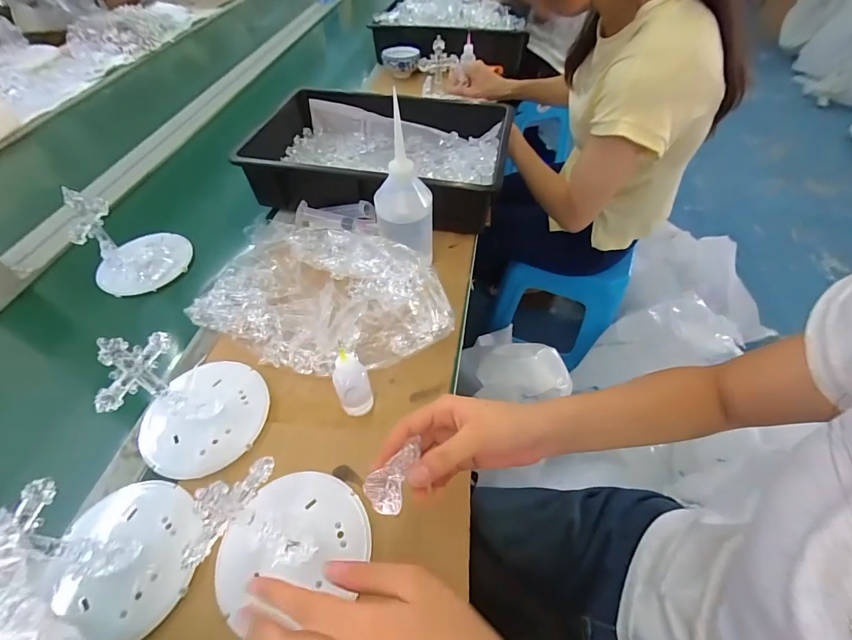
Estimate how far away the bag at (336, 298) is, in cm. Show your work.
Opposite edges: (201, 295), (451, 331)
True size ~ 30.9 cm
Apparent size = sqrt((451 - 201)**2 + (331 - 295)**2) = 253 px
Focal length ~ 390 px
Depth = focal length * true size / apparent size = 390 * 30.9 / 253 = 47.6 cm
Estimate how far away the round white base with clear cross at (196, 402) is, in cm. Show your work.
Opposite edges: (114, 378), (263, 378)
True size ~ 14.3 cm
Apparent size = 263 - 114 = 149 px
Depth = focal length * true size / apparent size = 390 * 14.3 / 149 = 37.4 cm
